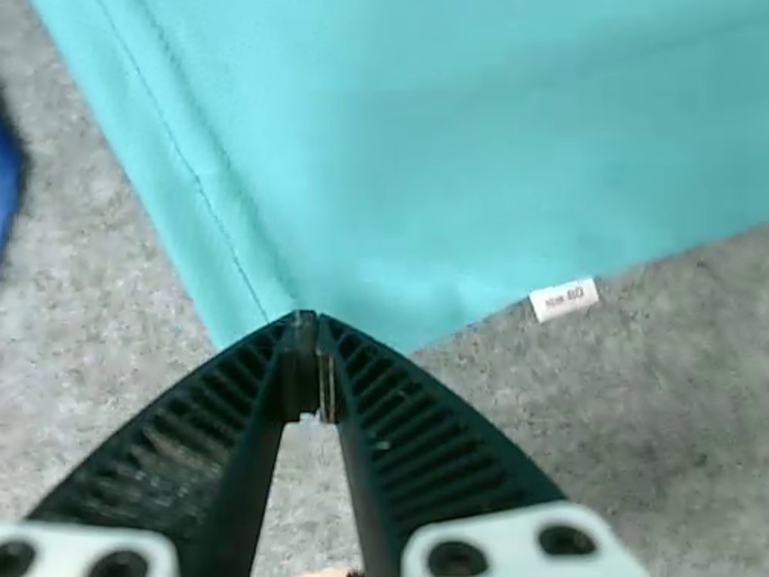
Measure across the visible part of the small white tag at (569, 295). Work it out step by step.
Actual size ≈ 1.5 cm
Endpoints: (532, 308), (596, 287)
Size in pixels = sqrt((596 - 532)^2 + (308 - 287)^2) = 67 px
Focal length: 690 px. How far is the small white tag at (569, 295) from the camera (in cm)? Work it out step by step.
Distance from the camera = focal length * actual size / size in pixels = 690 * 1.5 / 67 = 15.4 cm
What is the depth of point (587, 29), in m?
0.13
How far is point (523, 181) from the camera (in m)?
0.15
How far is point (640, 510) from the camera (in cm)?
18.9
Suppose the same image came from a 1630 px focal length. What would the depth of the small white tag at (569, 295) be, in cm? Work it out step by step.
Distance from the camera = focal length * actual size / size in pixels = 1630 * 1.5 / 67 = 36.5 cm
